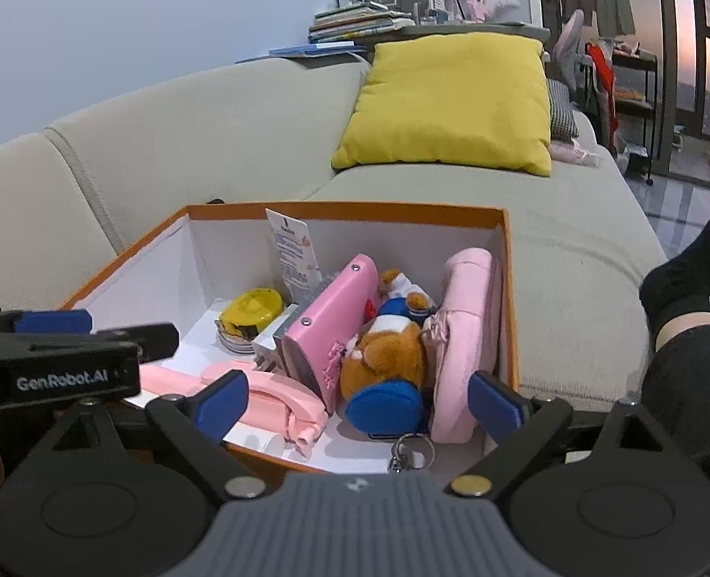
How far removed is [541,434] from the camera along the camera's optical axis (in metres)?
0.068

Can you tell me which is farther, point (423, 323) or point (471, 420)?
point (423, 323)

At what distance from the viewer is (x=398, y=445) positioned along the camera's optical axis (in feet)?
0.779

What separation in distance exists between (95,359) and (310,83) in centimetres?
82.0

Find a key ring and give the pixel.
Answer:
(392,364)

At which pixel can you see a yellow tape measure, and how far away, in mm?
(253,310), 333 mm

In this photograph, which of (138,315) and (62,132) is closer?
(138,315)

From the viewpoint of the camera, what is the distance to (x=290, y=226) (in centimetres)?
29.5

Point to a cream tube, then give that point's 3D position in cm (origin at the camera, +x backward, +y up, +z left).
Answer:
(293,251), at (-30.4, 3.0, 4.9)

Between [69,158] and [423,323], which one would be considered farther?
[69,158]

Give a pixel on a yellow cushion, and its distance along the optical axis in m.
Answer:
[447,102], 0.692 m

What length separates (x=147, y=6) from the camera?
0.550 meters

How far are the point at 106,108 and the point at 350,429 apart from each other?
0.536m

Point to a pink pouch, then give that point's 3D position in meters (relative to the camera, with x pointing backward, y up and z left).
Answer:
[461, 328], at (-0.210, -0.023, -0.060)

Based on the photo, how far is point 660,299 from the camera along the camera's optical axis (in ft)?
1.026

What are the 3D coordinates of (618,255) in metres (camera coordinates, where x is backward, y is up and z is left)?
(-0.404, 0.042, -0.339)

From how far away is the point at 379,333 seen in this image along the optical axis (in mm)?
242

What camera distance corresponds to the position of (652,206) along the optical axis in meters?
1.450

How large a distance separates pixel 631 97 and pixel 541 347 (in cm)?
201.4

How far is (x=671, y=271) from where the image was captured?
0.328 metres

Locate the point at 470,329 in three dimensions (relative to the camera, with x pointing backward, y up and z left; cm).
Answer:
(-20.8, -2.4, -6.5)

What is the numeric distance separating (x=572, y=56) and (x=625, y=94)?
2.180 ft

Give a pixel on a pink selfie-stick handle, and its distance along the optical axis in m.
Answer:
(263, 395), 0.254 m
